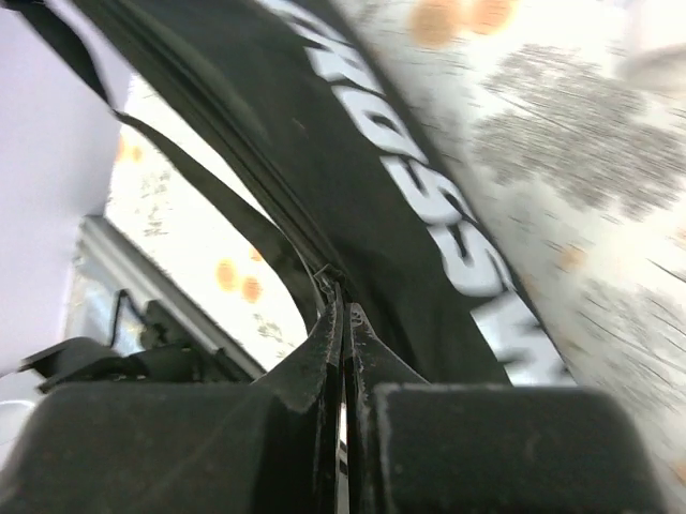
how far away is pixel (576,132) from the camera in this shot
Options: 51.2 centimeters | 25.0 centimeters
25.0 centimeters
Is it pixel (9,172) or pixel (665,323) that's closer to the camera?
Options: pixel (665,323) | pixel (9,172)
pixel (665,323)
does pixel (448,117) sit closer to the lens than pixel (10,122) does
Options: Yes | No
Yes
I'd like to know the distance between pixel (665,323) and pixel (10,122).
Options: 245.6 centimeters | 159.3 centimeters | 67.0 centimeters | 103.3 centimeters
67.0 centimeters
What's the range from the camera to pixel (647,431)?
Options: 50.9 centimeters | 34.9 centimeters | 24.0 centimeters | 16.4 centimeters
24.0 centimeters
